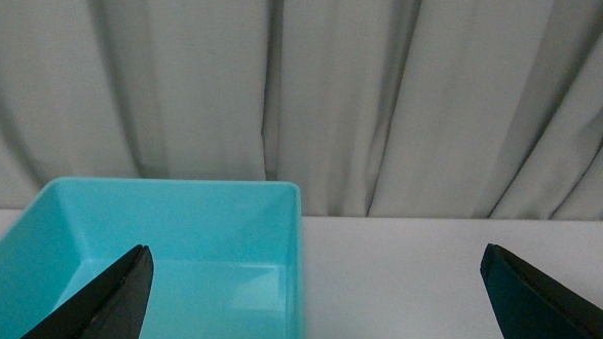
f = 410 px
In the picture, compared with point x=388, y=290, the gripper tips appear higher.
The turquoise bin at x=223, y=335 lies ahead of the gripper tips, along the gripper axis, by 16.3 cm.
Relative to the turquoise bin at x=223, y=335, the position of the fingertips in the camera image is higher.
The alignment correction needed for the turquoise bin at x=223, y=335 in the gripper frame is 5.4 cm left and 25.0 cm down.
